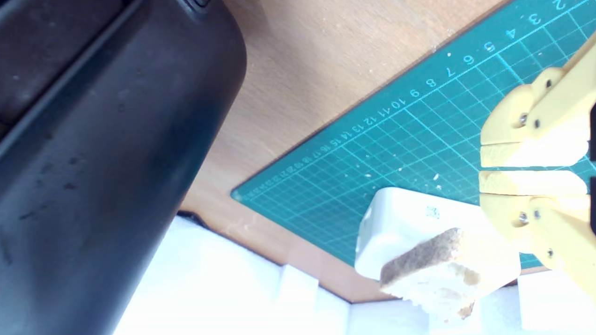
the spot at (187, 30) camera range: 186 mm
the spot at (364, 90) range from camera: 288 mm
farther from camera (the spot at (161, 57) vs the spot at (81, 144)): the spot at (161, 57)
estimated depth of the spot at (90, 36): 145 mm
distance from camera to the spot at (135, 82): 157 mm
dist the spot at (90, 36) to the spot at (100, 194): 66 mm
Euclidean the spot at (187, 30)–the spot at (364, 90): 152 mm
